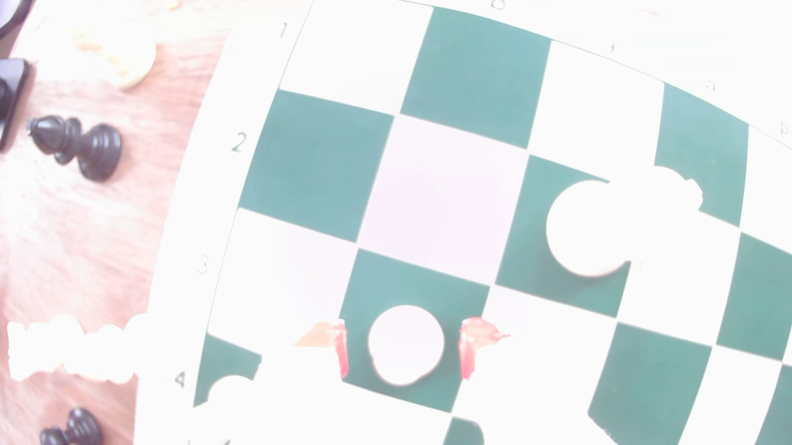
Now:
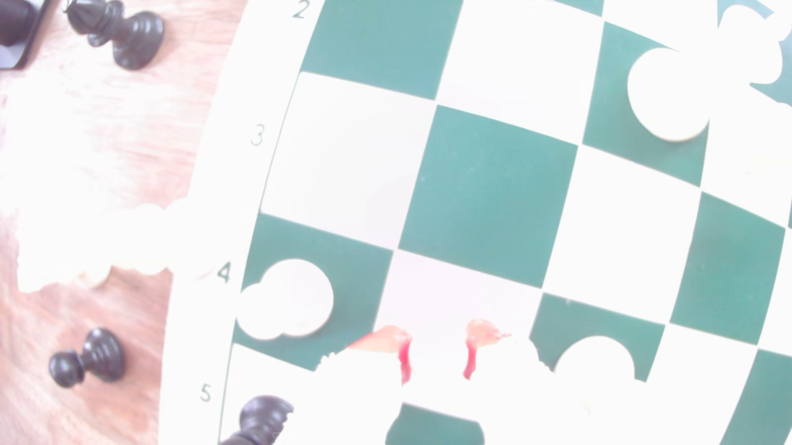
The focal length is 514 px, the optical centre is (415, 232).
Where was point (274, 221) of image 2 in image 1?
[219, 343]
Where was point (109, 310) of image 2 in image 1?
[87, 393]
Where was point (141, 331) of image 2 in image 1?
[115, 416]
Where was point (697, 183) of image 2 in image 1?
[613, 314]
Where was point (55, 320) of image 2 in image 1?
[42, 393]
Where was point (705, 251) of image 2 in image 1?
[618, 377]
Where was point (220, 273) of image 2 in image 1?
[177, 380]
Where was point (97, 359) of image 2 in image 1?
[79, 434]
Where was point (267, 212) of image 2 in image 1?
[213, 334]
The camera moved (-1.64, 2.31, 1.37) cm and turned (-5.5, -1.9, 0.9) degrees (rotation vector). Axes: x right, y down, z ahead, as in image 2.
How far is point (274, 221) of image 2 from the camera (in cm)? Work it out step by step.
Same point in image 1: (219, 343)
Lens distortion: too large to triangulate
Estimated depth ~ 12.9 cm
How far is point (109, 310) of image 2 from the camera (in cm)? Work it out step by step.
Same point in image 1: (87, 393)
Lens distortion: too large to triangulate
Estimated depth ~ 13.5 cm
